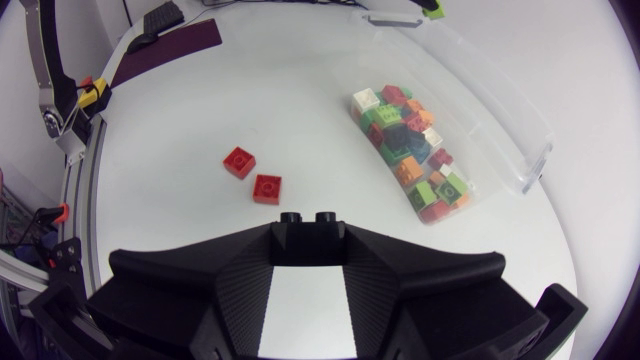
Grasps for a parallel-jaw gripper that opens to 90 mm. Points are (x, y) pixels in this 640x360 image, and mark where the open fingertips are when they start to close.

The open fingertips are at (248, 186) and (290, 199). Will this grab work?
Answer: Yes

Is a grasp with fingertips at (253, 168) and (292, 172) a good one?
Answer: No

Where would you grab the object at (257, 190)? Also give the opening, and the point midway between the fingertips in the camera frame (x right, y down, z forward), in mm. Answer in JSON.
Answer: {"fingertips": [[248, 190], [289, 194]], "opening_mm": 55, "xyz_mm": [-54, 31, 288]}

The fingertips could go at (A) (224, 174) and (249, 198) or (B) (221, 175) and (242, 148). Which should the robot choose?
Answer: B

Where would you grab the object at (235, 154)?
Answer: [[236, 182], [256, 158]]

